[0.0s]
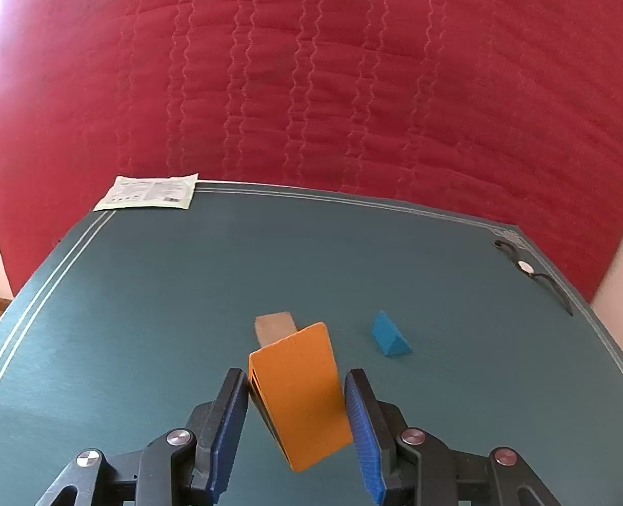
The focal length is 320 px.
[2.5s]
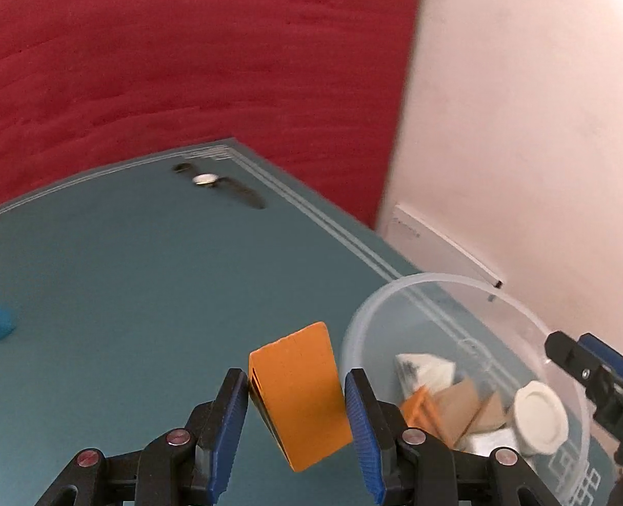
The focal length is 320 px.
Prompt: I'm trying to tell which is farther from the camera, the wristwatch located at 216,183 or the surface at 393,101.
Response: the surface at 393,101

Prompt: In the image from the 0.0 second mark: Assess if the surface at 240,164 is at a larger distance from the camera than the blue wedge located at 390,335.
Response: yes

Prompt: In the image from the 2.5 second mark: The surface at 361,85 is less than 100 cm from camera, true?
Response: yes

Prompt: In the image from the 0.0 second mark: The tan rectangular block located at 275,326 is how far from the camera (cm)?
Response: 22.9 cm

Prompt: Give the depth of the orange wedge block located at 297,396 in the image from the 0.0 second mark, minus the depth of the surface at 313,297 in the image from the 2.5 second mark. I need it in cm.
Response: -17.0 cm

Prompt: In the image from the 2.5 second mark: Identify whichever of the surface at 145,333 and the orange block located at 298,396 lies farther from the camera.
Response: the surface at 145,333

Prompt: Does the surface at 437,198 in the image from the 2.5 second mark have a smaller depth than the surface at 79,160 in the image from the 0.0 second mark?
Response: no

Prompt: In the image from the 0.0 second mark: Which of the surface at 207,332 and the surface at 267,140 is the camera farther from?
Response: the surface at 267,140

